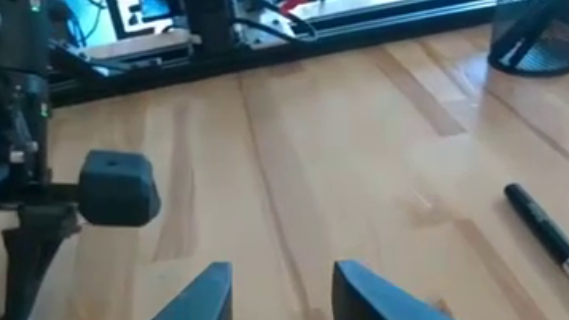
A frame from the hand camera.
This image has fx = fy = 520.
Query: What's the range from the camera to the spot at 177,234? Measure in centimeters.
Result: around 35.6 cm
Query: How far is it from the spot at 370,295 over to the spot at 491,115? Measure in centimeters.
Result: around 39.3 cm
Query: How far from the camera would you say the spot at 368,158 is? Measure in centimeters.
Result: around 40.9 cm
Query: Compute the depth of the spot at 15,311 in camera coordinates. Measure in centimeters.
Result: around 27.8 cm
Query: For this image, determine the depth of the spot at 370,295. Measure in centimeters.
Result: around 8.6 cm
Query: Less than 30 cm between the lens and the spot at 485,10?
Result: no
